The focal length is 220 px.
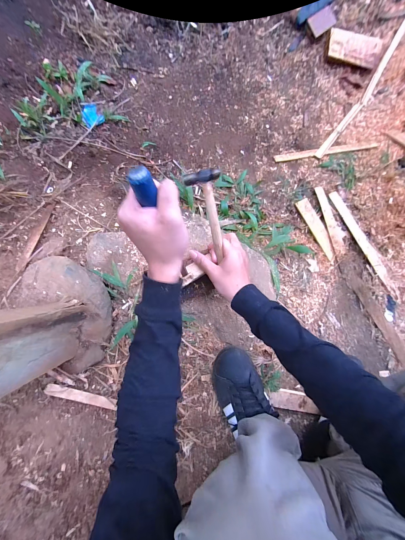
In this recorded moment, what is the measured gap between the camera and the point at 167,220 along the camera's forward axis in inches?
9.53

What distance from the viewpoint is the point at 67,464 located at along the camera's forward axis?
428mm

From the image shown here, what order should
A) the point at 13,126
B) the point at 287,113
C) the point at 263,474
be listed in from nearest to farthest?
the point at 263,474 < the point at 13,126 < the point at 287,113

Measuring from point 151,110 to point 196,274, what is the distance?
686 millimetres

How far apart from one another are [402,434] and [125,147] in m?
0.849

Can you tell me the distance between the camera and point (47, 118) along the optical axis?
683 mm

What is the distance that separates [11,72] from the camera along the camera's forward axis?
2.279ft

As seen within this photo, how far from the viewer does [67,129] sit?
678 millimetres

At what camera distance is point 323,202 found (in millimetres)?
750

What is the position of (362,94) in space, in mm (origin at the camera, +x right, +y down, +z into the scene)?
(668, -730, 923)

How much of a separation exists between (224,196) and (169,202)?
1.712 feet

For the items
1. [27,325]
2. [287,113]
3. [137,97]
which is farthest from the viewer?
[287,113]

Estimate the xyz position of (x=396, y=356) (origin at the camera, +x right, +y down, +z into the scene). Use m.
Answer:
(0.562, 0.250, 0.642)

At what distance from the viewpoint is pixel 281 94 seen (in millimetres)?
899

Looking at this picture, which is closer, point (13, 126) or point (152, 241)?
point (152, 241)

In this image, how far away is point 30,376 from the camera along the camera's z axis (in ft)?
1.020

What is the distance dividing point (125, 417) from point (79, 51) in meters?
1.147

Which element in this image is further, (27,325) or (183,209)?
(183,209)

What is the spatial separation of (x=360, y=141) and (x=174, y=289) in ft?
3.354

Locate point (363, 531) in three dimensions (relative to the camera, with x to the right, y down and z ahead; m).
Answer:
(0.213, 0.347, 0.294)

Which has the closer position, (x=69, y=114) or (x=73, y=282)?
(x=73, y=282)

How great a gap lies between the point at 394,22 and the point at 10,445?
1.870m

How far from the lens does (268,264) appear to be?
1.856ft
